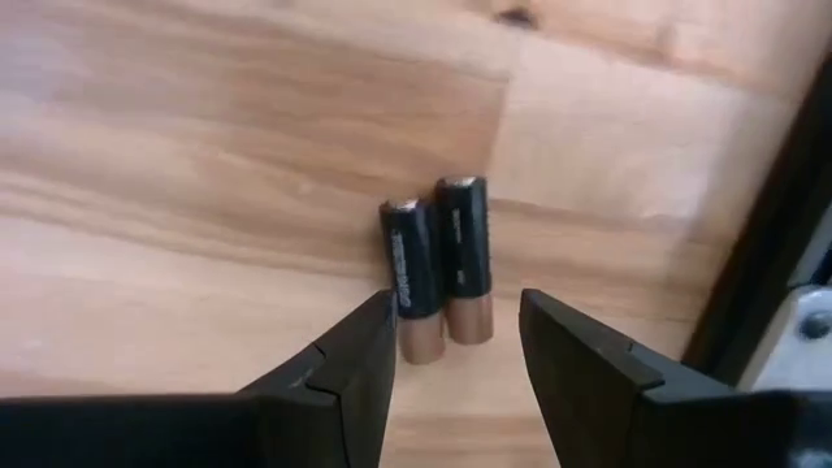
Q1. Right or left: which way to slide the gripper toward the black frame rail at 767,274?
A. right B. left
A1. A

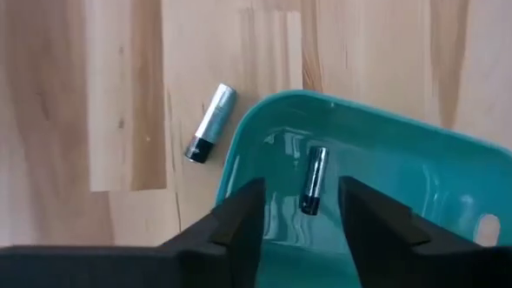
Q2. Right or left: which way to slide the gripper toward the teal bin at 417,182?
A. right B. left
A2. A

